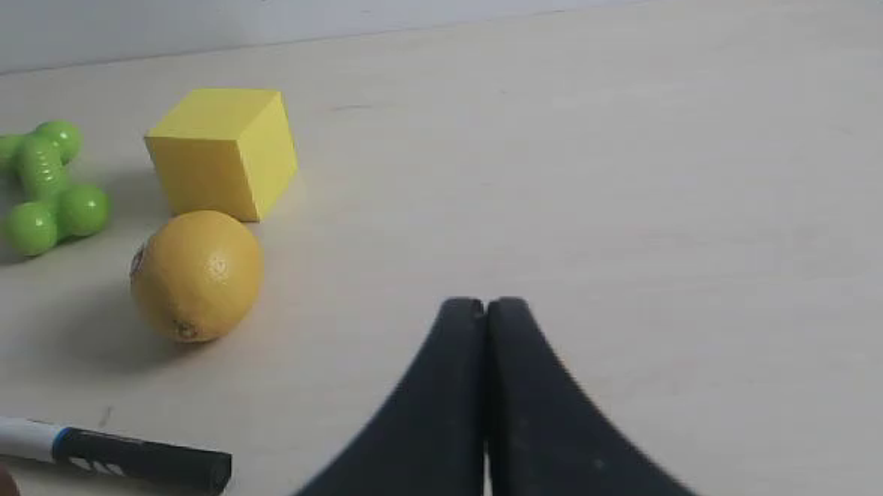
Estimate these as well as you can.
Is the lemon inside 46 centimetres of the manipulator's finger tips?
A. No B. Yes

B.

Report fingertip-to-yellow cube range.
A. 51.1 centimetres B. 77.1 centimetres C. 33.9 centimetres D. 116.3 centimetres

C.

